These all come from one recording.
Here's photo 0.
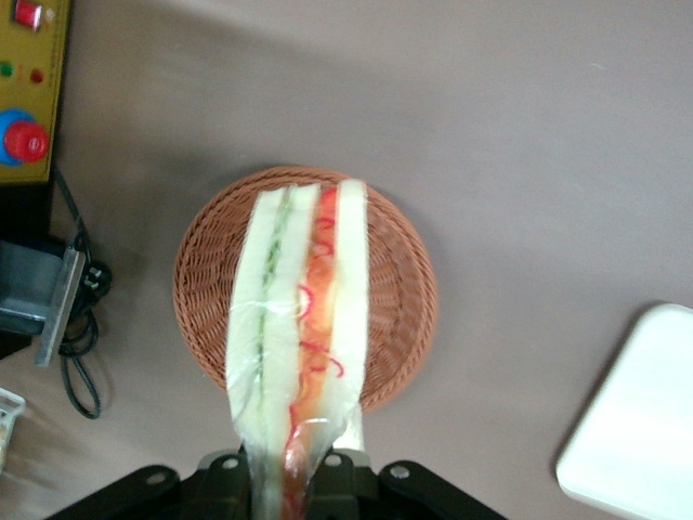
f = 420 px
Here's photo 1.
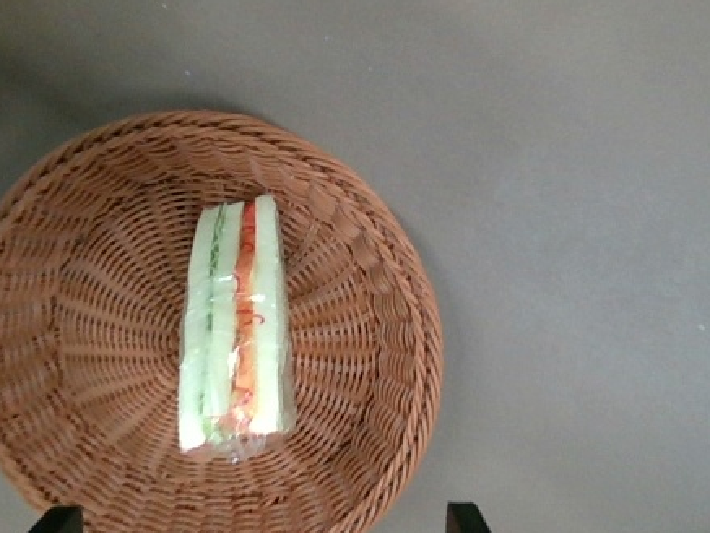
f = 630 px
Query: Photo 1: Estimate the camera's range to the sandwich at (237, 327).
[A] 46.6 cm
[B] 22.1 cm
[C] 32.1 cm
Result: [C]
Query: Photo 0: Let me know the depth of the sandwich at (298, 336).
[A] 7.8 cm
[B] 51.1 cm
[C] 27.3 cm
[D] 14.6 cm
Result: [D]
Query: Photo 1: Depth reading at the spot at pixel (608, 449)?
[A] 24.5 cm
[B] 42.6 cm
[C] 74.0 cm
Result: [B]
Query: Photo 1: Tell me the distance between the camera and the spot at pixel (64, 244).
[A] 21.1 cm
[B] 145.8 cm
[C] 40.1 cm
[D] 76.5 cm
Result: [C]
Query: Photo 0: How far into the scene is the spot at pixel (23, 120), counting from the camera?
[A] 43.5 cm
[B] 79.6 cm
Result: [A]
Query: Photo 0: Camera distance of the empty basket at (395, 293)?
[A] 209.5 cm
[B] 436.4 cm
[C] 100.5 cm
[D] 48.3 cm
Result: [D]
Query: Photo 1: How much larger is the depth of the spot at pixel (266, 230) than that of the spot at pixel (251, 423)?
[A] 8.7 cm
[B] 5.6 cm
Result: [B]
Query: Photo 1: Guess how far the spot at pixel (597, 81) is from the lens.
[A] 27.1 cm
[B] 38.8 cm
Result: [B]
